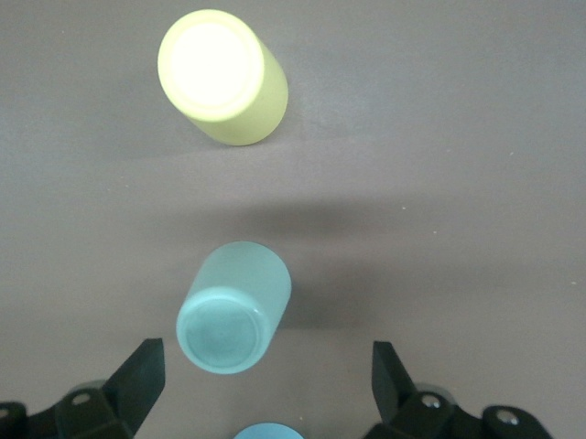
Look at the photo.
Picture a shutter sliding up over the image from the bottom. Which gets covered first: the light blue cup at column 233, row 308 or the yellow cup at column 221, row 77? The light blue cup.
When a scanner sweeps this picture from top to bottom, does it reach the light blue cup at column 233, row 308 earlier than the yellow cup at column 221, row 77? No.
